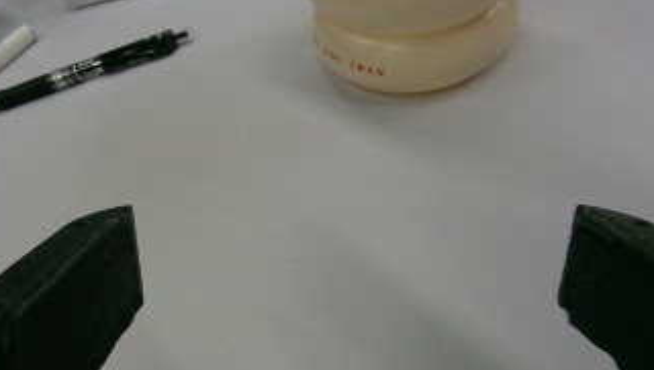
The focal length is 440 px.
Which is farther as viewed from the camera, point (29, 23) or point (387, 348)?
point (29, 23)

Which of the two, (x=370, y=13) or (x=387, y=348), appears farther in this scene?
(x=370, y=13)

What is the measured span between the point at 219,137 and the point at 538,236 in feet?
0.493

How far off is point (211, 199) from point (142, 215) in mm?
33

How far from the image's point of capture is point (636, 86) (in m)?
0.202

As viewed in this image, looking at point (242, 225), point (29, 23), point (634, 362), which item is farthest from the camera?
point (29, 23)

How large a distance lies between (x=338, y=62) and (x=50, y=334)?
0.178 m

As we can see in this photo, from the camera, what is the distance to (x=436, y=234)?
6.69 inches

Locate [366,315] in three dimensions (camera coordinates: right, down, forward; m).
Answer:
(0.014, 0.045, 0.154)

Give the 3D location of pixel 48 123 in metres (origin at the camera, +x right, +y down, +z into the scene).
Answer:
(-0.167, -0.037, 0.257)

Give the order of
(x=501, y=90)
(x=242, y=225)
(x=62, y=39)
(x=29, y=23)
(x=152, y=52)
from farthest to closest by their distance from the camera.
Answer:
(x=29, y=23) → (x=62, y=39) → (x=152, y=52) → (x=501, y=90) → (x=242, y=225)

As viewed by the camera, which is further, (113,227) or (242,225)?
(242,225)

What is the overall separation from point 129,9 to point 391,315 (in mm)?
310

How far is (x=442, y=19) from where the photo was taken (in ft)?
0.616

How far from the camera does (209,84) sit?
0.254m

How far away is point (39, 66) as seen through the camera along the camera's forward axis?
0.303 metres

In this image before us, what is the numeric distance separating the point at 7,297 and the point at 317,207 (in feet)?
0.440

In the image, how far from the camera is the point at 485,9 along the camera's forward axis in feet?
0.641

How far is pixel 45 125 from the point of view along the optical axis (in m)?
0.257

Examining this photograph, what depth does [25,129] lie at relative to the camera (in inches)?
10.12

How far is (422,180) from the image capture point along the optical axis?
0.187 metres

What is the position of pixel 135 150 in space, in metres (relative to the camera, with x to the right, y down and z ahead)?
(-0.100, -0.018, 0.228)

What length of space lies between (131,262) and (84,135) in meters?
0.191
